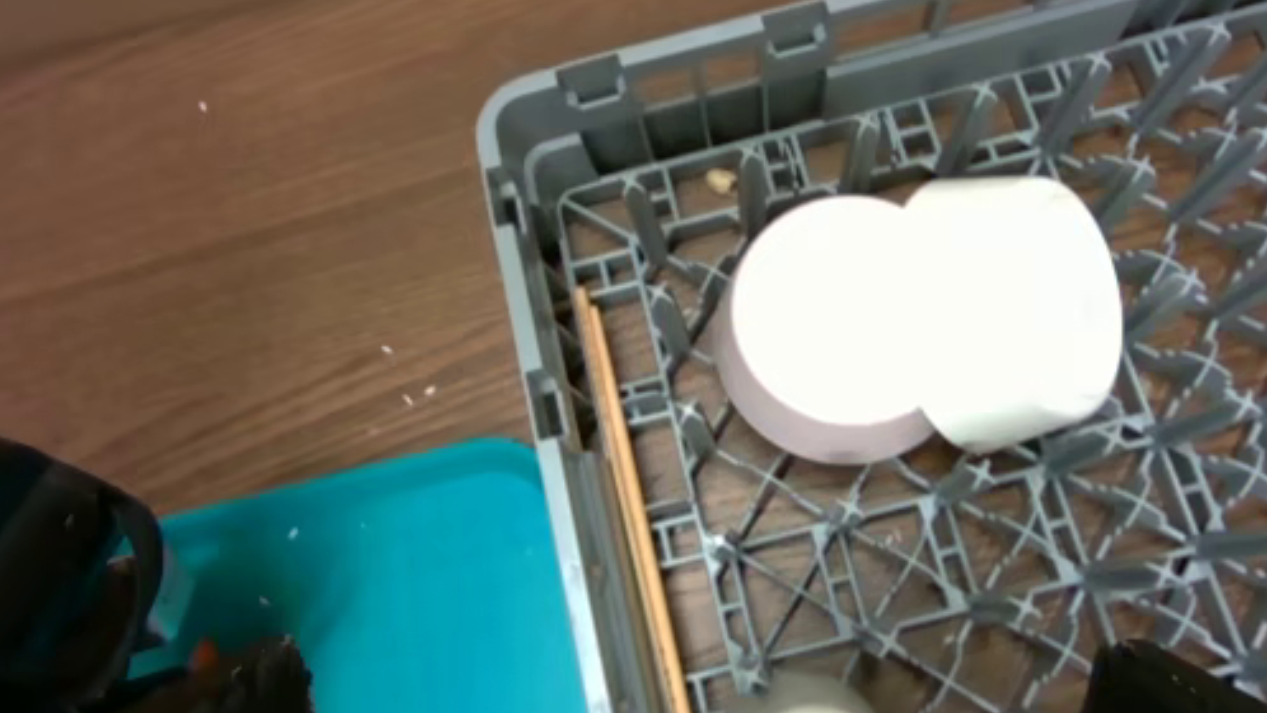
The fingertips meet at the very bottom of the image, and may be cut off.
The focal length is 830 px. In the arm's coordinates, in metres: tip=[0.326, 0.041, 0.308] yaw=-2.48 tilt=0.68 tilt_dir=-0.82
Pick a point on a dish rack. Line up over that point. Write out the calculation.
Dish rack: at (1247, 75)
Spot straight below the gripper: (751, 609)
Offset right in the picture ≈ 0.248 m
Offset up in the picture ≈ 0.255 m
Picture right, in the arm's axes = (cos(yaw), sin(yaw)) = (cos(-2.48), sin(-2.48)) = (-0.789, -0.614)
Picture up, in the arm's axes = (-sin(yaw), cos(yaw)) = (0.614, -0.789)
Move = offset right × picture right + offset up × picture up = 0.248 × (-0.789, -0.614) + 0.255 × (0.614, -0.789) = (-0.039, -0.353) m
New position = tip + move = (0.326, 0.041) + (-0.039, -0.353) = (0.287, -0.312) m
Length of the move = √((-0.039)² + (-0.353)²) = 0.355 m
Lined up before moving (within 0.02 m)? 0.355 ≥ 0.02, so no
